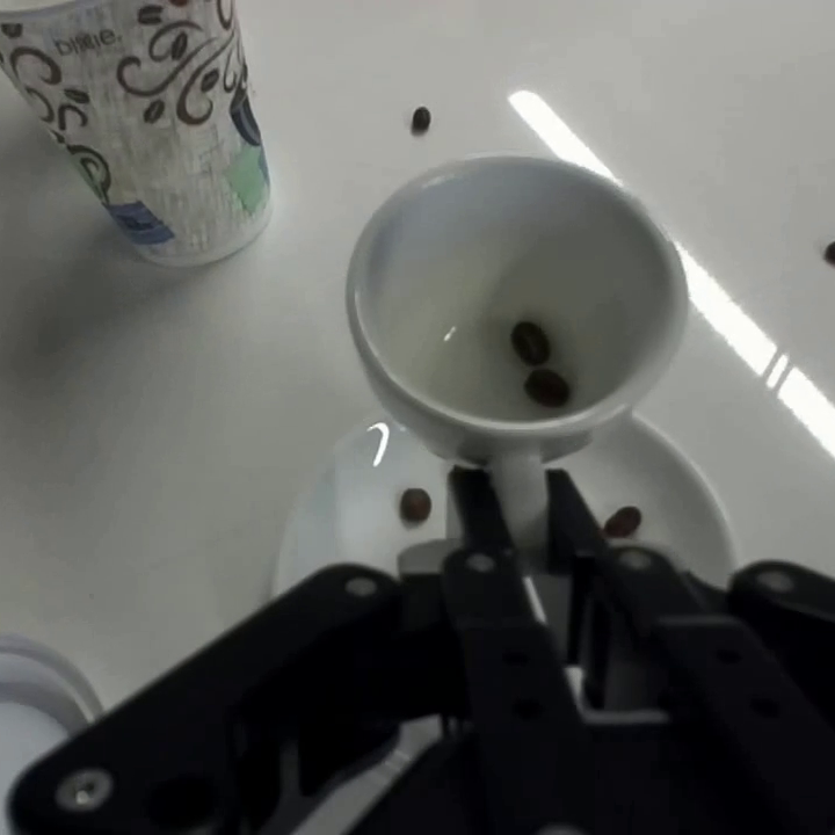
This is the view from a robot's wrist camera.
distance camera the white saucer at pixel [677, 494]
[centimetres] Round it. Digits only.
23
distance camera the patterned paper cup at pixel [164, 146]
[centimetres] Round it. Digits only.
26
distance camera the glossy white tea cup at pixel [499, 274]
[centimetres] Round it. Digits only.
19
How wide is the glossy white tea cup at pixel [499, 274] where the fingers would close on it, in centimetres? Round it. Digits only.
6
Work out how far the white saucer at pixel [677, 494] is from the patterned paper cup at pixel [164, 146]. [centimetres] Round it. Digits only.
18
